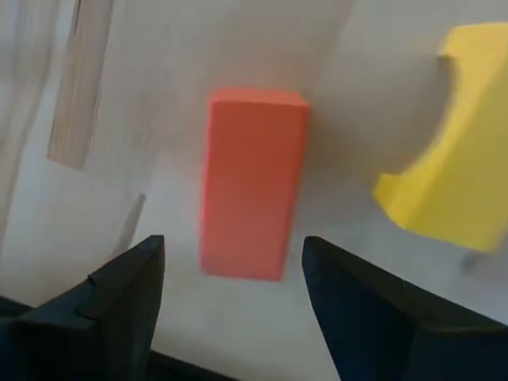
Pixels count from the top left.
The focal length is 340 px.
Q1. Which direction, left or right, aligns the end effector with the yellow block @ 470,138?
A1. Right.

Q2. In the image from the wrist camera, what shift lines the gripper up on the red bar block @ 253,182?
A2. 0.003 metres right, then 0.023 metres up.

